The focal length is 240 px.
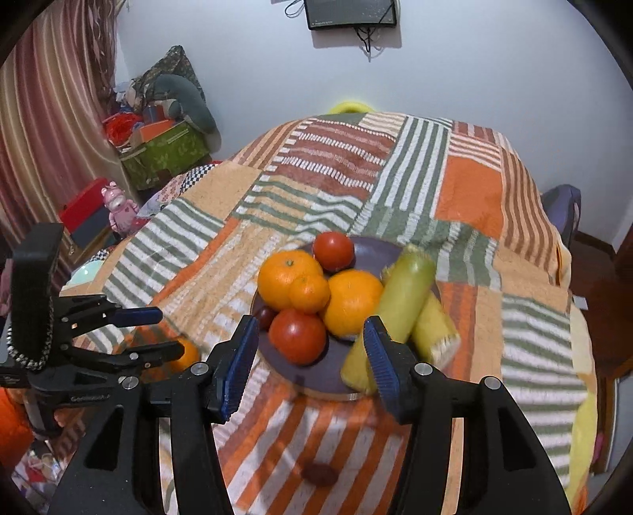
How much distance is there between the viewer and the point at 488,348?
0.571ft

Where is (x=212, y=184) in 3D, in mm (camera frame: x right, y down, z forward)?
(-178, -143, 411)

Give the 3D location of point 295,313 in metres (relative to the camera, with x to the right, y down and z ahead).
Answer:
(-0.012, 0.044, 0.206)

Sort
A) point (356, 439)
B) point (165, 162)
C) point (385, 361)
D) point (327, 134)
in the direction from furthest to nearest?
point (165, 162) > point (327, 134) > point (356, 439) > point (385, 361)

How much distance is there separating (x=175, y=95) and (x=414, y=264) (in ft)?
5.211

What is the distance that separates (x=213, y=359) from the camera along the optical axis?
84mm

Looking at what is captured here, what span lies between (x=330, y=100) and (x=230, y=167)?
92.1 cm

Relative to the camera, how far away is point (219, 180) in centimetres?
41.7

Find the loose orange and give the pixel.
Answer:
[186,355]

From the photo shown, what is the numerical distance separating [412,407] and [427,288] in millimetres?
123

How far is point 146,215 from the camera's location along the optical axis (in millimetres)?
782

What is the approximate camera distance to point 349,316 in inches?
7.83

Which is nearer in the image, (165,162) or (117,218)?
(117,218)

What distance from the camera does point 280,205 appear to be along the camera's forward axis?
0.376 m

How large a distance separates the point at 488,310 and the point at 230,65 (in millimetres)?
1548

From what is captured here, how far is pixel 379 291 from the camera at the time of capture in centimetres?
20.3

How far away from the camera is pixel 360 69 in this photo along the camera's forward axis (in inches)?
34.35
